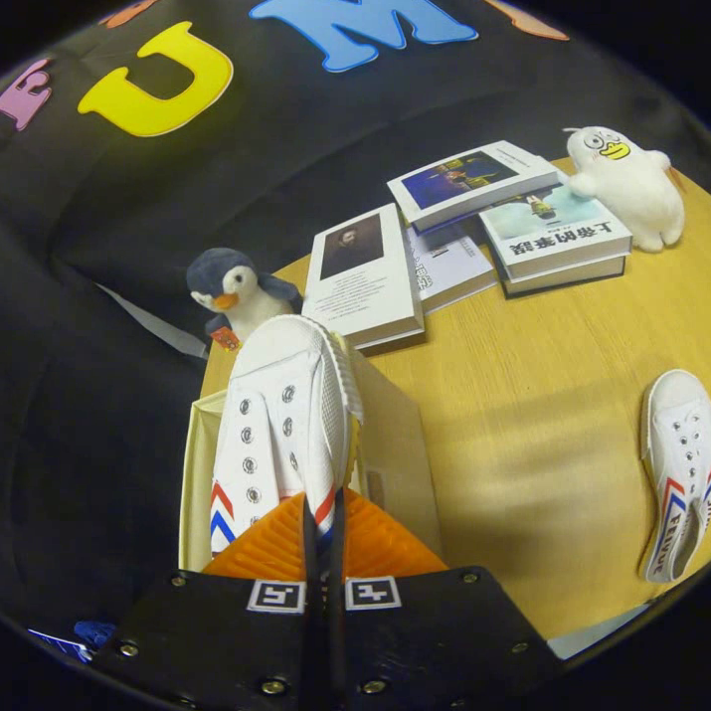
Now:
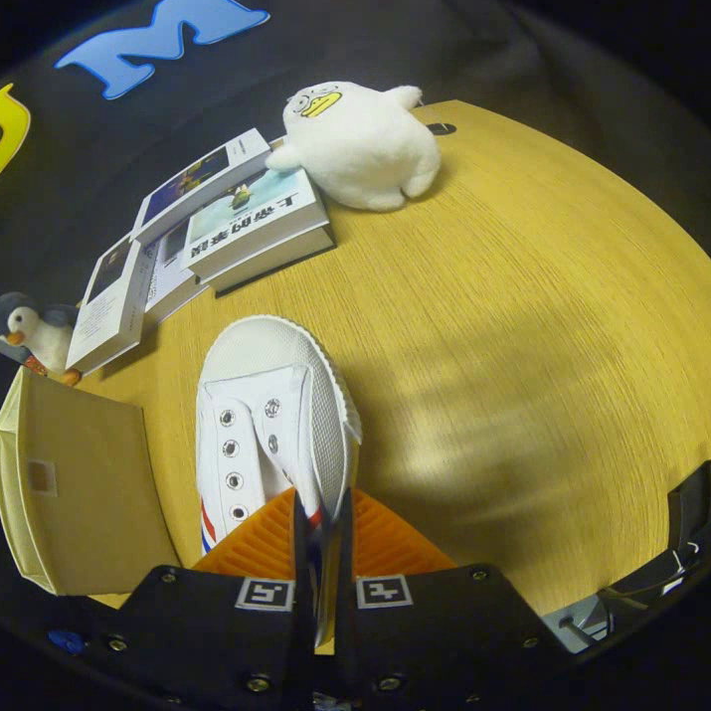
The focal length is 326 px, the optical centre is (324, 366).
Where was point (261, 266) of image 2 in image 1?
[568, 278]
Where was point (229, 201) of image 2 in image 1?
[526, 208]
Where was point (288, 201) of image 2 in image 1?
[605, 227]
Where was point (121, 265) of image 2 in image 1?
[375, 245]
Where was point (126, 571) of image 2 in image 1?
hidden
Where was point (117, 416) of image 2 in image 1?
[409, 410]
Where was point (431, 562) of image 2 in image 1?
on the gripper
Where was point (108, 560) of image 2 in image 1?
hidden
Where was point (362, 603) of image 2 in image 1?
on the gripper
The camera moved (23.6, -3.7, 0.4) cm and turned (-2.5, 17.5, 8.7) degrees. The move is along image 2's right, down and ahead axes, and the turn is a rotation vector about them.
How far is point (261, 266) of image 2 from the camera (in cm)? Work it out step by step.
Match in image 1: (568, 278)
Lens distortion: too large to triangulate
Estimated depth: about 34.9 cm
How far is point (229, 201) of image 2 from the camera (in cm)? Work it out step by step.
Match in image 1: (526, 208)
Lens distortion: too large to triangulate
Estimated depth: about 35.0 cm
